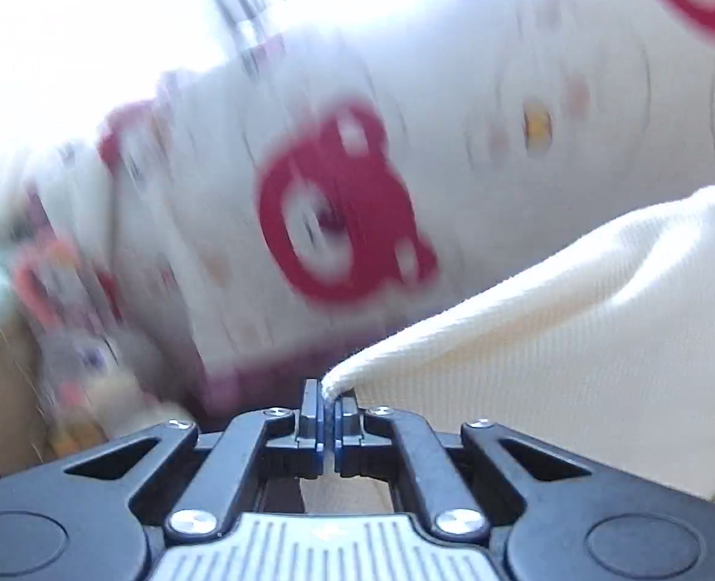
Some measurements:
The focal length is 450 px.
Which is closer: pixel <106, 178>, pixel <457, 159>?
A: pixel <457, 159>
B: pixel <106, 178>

A

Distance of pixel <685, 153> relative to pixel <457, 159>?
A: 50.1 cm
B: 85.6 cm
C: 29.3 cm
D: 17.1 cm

C

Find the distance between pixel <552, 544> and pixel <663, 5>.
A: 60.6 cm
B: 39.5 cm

A

